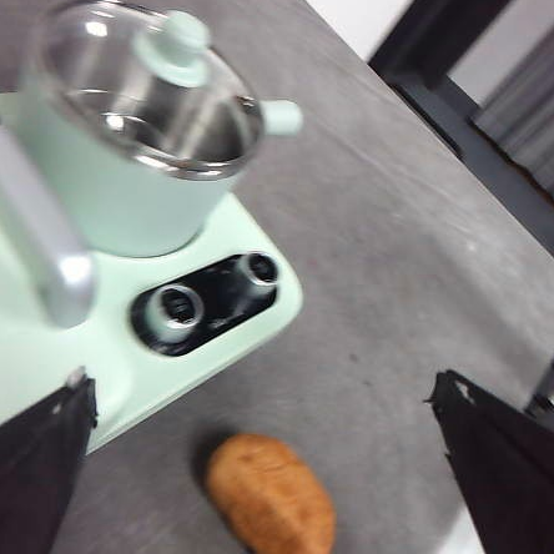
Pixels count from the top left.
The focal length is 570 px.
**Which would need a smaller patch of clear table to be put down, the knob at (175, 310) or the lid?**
the knob

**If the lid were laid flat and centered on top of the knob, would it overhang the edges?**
yes

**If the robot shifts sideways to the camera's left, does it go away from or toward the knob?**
toward

